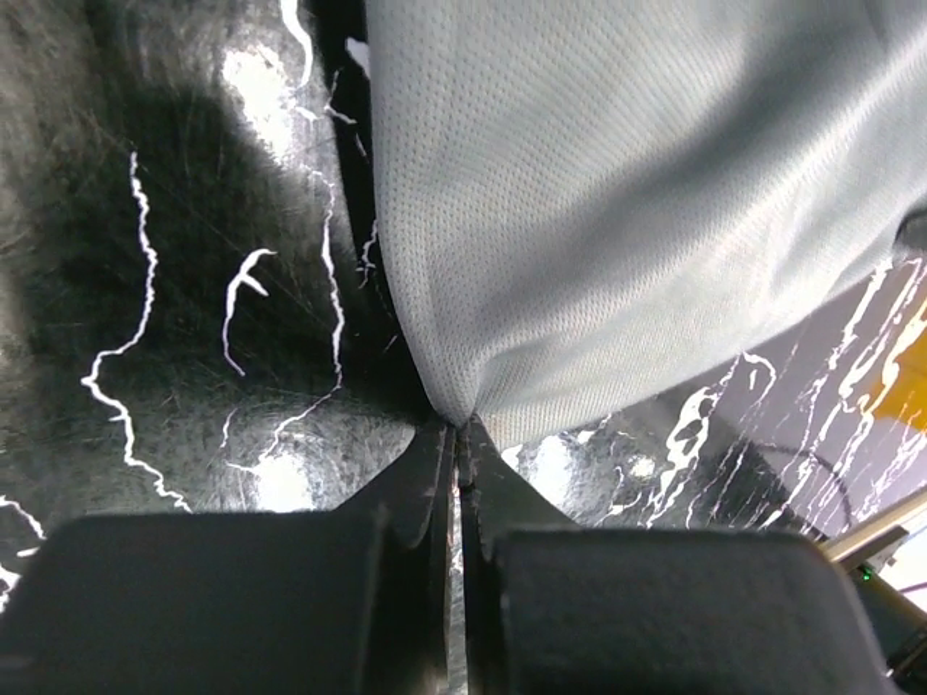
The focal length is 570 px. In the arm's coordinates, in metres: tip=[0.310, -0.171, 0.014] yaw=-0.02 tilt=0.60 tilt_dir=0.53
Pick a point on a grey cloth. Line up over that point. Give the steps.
Grey cloth: at (626, 188)
Where the gripper would land: (448, 414)
Gap right in the picture: about 0.053 m
Gap up in the picture: about 0.054 m
Picture right, in the arm's axes = (cos(yaw), sin(yaw)) = (cos(-0.02), sin(-0.02)) = (1.000, -0.020)
Picture up, in the arm's axes = (-sin(yaw), cos(yaw)) = (0.020, 1.000)
Move = gap right * picture right + gap up * picture up = 0.053 * (1.000, -0.020) + 0.054 * (0.020, 1.000) = (0.054, 0.053) m
Goal = tip + move = (0.310, -0.171) + (0.054, 0.053) = (0.364, -0.118) m
Length of the move = sqrt(0.054^2 + 0.053^2) = 0.076 m
Already lined up (within 0.02 m)? 0.076 >= 0.02, so no
